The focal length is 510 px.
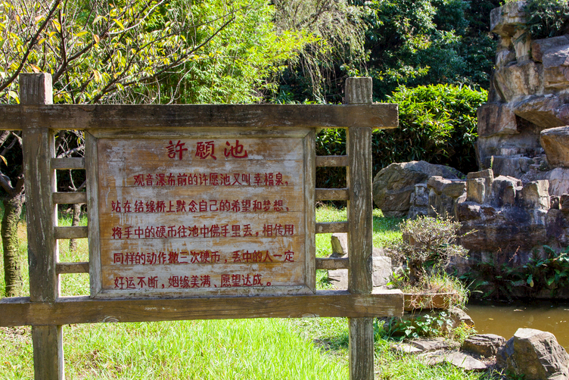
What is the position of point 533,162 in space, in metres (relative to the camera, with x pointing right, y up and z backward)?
(4.88, 0.54, -9.85)

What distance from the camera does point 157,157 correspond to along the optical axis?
251 cm

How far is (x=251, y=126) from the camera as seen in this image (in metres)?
2.46

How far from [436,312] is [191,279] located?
3.03m

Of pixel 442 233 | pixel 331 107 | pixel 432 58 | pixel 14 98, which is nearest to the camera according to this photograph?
pixel 331 107

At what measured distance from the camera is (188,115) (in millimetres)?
2450

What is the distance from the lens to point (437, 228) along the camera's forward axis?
5.44 meters

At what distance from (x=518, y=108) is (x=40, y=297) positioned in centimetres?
1022

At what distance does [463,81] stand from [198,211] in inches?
590

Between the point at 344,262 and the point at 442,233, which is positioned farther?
the point at 442,233

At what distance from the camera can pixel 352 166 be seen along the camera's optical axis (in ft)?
8.25

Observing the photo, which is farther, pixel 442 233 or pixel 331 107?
pixel 442 233

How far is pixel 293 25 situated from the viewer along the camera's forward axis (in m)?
10.9

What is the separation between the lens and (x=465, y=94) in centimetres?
1318

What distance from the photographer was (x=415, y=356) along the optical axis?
4114 millimetres

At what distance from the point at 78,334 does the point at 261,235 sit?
2472mm

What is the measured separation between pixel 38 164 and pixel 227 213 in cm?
91

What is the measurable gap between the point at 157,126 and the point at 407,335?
3.15 m

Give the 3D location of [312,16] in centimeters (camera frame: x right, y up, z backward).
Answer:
(64, 384, -1144)

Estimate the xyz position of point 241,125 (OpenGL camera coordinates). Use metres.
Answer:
(-0.20, 0.31, -2.46)

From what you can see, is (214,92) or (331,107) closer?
(331,107)

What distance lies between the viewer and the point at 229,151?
2513mm

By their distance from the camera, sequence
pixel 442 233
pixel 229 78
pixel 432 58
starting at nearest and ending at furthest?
pixel 442 233 < pixel 229 78 < pixel 432 58
